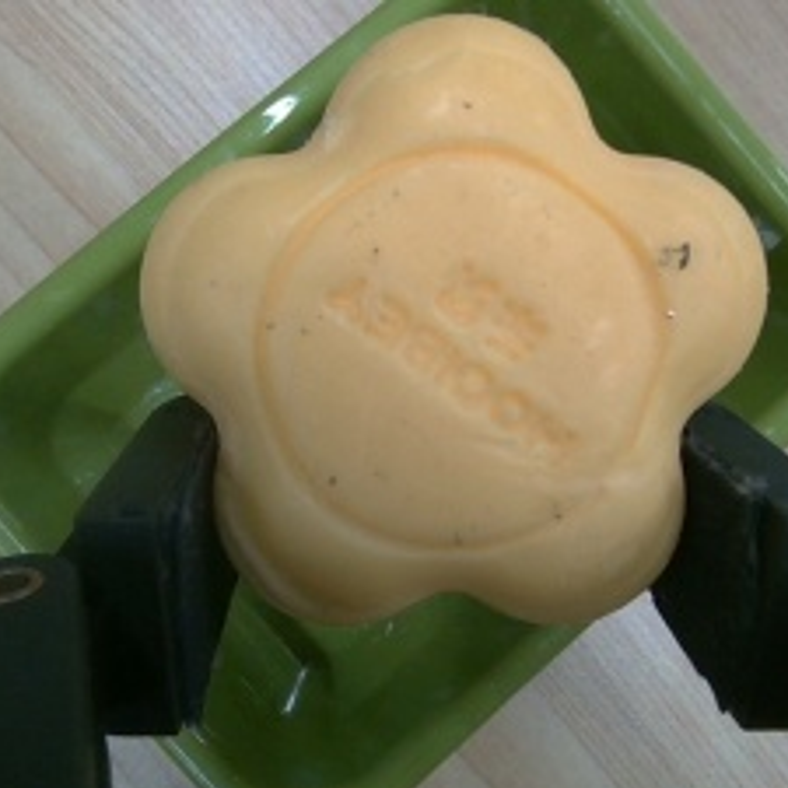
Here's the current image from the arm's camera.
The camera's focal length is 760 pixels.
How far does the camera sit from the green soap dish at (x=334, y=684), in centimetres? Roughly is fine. Approximately 13 centimetres.
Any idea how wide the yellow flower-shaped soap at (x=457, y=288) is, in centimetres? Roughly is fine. Best guess: 6 centimetres.
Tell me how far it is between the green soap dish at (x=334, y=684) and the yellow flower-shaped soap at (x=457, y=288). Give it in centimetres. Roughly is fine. 9 centimetres
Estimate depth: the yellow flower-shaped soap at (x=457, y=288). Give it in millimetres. The yellow flower-shaped soap at (x=457, y=288) sits about 67 millimetres away.
